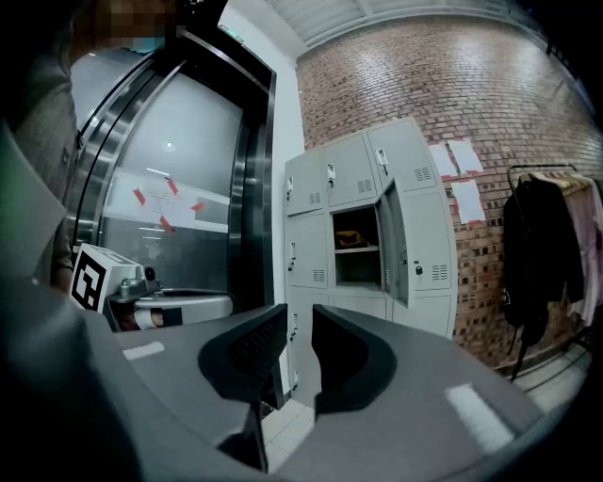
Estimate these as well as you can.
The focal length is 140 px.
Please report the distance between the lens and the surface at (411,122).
roughly 20.8 inches
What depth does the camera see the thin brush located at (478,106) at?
not in frame
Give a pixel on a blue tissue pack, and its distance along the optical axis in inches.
not in the image
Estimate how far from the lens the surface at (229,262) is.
roughly 32.1 inches
